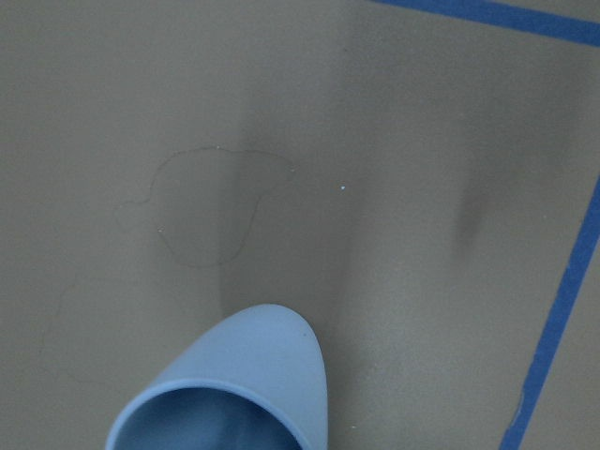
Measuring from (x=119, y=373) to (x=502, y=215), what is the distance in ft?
0.776

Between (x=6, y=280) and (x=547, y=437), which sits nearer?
(x=547, y=437)

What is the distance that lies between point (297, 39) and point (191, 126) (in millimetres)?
70

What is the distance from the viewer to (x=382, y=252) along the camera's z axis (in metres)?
0.227

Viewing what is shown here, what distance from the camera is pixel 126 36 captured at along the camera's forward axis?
0.223 meters

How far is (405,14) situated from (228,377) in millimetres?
177

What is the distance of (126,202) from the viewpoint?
241 millimetres

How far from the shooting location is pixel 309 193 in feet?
0.741

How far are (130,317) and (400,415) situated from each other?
16.5cm

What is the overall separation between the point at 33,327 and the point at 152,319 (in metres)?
0.079

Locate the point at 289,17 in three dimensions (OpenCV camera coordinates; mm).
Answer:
(-5, -101, 211)

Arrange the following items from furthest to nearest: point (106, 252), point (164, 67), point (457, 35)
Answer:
point (106, 252), point (164, 67), point (457, 35)

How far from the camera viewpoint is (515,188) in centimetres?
21.1

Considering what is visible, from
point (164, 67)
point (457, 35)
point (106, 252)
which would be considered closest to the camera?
point (457, 35)

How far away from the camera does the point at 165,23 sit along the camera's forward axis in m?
0.219

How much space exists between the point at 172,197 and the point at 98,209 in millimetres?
45

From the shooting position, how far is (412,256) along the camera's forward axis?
0.225 m

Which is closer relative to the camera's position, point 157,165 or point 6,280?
point 157,165

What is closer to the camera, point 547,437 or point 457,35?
point 457,35

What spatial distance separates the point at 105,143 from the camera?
0.773 ft

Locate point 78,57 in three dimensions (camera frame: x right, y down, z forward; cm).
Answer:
(-11.8, -8.8, 22.9)

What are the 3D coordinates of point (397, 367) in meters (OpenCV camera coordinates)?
(0.054, 0.080, 0.238)

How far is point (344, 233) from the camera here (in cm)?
22.7
